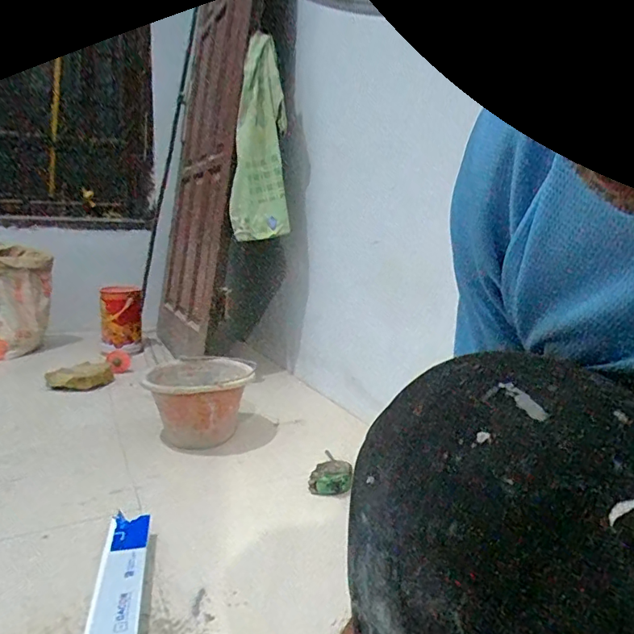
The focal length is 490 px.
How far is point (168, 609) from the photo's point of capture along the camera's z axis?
674 mm

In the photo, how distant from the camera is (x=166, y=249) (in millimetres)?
2169

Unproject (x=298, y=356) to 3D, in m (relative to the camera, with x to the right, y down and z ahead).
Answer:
(-0.064, 0.132, 1.662)

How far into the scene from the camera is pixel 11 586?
703mm

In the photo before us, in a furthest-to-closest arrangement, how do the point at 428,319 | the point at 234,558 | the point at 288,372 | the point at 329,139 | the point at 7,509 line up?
the point at 288,372 > the point at 329,139 > the point at 428,319 > the point at 7,509 > the point at 234,558

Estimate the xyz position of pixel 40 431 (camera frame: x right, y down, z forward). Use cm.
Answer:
(-74.8, 30.9, 133.7)

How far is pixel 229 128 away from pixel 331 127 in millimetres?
387

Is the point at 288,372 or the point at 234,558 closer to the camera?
the point at 234,558

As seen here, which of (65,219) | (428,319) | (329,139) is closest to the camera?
(428,319)

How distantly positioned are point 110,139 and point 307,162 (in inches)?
40.42

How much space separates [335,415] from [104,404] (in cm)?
72.6

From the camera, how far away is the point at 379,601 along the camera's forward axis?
0.607 ft

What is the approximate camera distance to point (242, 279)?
1.504m

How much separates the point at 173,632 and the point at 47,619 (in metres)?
0.171

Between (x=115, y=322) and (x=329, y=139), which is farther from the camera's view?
(x=115, y=322)

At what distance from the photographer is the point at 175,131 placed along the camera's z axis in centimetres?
193.8

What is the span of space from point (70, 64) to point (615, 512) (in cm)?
202.4

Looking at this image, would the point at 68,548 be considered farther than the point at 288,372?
No

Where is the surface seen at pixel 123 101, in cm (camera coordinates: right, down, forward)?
(-81.8, -91.0, 208.2)

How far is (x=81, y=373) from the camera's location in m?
1.541

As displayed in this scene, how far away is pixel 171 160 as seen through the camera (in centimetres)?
198.3

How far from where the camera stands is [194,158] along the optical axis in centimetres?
182.4

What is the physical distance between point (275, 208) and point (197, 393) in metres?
0.616
